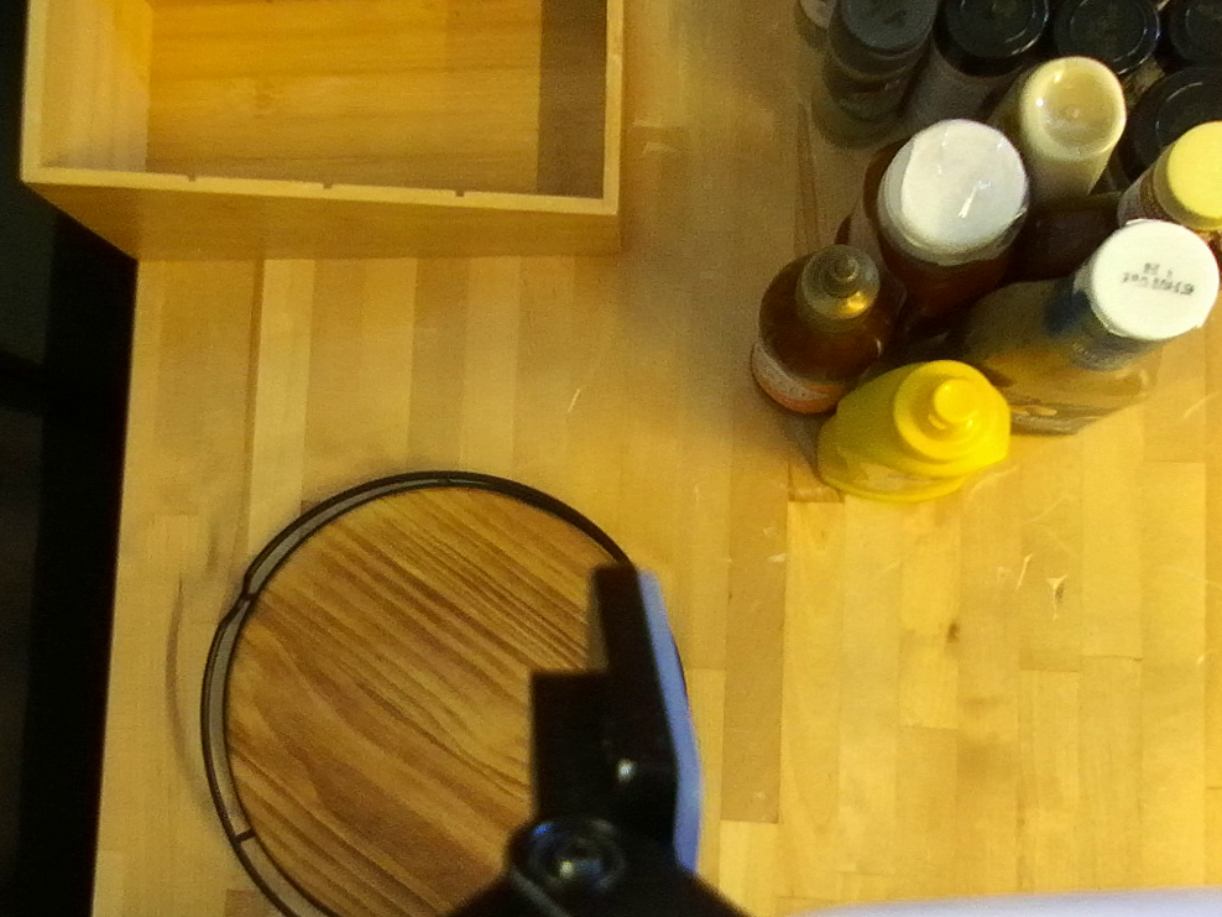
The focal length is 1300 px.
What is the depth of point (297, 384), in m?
0.70
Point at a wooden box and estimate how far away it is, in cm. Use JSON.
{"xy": [323, 76], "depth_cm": 70.1}
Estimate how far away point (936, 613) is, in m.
0.64
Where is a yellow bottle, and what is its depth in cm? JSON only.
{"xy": [917, 433], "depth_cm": 51.7}
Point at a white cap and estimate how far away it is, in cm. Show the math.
Location: (957, 178)
Edge pixels: (902, 247), (1008, 141)
Size in the image = sqrt((1008 - 902)^2 + (247 - 141)^2) = 150 px
Physical size: about 5.8 cm
Distance from the camera = focal length * physical size / size in the image = 1300 * 5.8 / 150 = 50.3 cm
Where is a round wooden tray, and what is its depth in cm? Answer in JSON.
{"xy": [413, 600], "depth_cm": 65.4}
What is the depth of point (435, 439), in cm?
68.6
